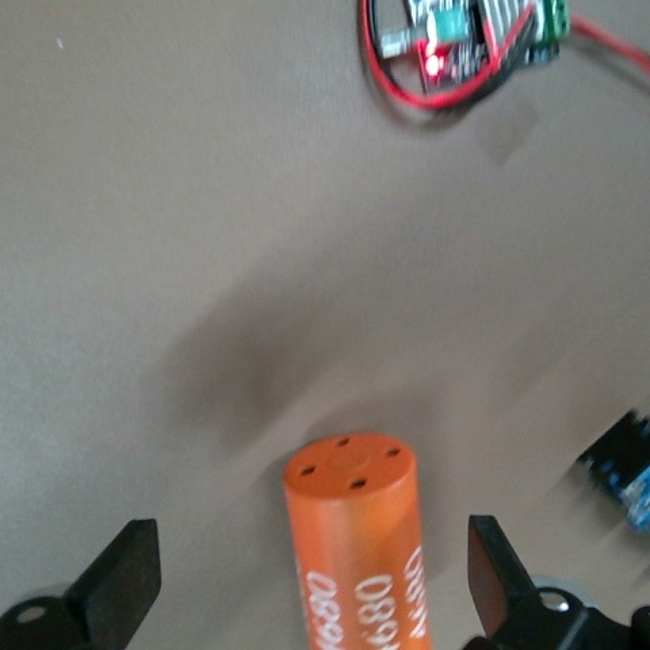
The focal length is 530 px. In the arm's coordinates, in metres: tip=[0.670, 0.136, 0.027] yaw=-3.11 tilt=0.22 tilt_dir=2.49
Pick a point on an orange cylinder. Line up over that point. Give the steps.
Orange cylinder: at (352, 540)
Going straight down, the gripper lands at: (316, 527)
Error right in the picture ≈ 0.011 m
Error up in the picture ≈ -0.003 m
Picture right, in the arm's axes = (cos(yaw), sin(yaw)) = (cos(-3.11), sin(-3.11)) = (-1.000, -0.032)
Picture up, in the arm's axes = (-sin(yaw), cos(yaw)) = (0.032, -1.000)
Move = error right * picture right + error up * picture up = 0.011 * (-1.000, -0.032) + (-0.003) * (0.032, -1.000) = (-0.011, 0.003) m
New position = tip + move = (0.670, 0.136) + (-0.011, 0.003) = (0.659, 0.139) m
Distance to move = sqrt((-0.011)^2 + 0.003^2) = 0.011 m
Lined up to begin with (within 0.02 m)? 0.011 < 0.02, so yes
